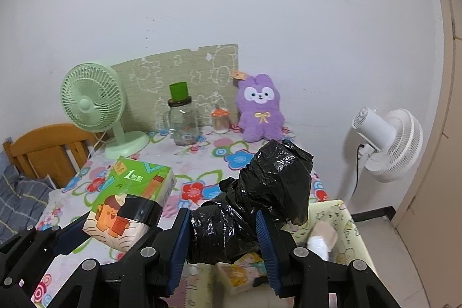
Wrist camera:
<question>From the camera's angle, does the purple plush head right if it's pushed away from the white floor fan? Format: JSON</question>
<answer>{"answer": "no"}</answer>
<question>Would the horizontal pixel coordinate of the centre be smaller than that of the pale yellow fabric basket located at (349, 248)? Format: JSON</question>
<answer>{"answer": "yes"}</answer>
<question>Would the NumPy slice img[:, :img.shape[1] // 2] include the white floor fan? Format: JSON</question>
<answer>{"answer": "no"}</answer>
